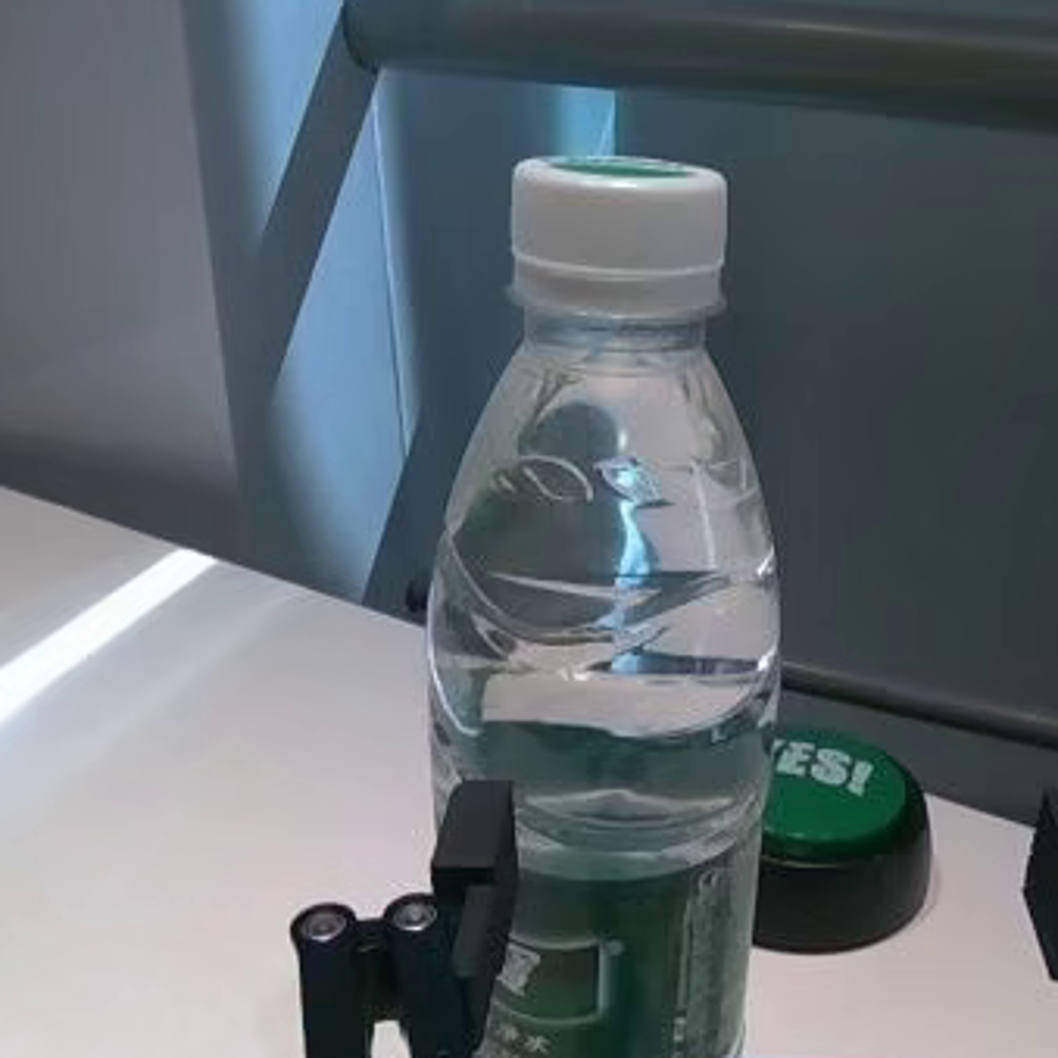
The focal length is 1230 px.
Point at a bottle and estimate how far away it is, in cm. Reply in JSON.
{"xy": [600, 625], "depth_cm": 18.4}
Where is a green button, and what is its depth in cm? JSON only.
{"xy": [834, 788], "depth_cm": 37.6}
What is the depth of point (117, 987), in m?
0.336
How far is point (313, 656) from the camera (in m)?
0.504
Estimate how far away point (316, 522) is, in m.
0.708
